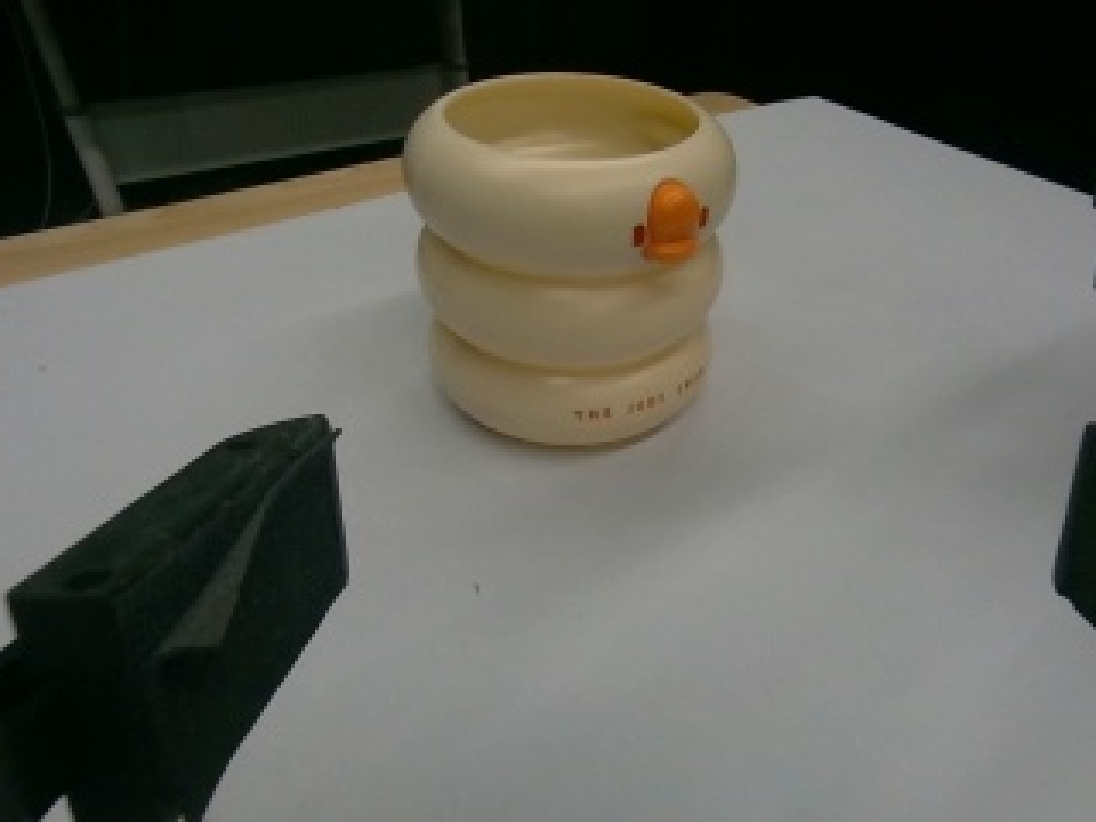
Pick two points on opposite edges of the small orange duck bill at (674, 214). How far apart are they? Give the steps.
True size ≈ 2.1 cm
Edge pixels: (663, 258), (683, 182)
Apparent size = √((683 − 663)² + (258 − 182)²) = 79 px
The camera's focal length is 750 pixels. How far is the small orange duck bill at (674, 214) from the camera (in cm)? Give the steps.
Depth = focal length × true size / apparent size = 750 × 2.1 / 79 = 19.9 cm
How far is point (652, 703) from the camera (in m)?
0.19
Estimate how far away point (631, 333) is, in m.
0.22
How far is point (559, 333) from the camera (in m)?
0.22
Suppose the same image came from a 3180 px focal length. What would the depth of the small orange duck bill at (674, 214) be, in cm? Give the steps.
Depth = focal length × true size / apparent size = 3180 × 2.1 / 79 = 84.5 cm
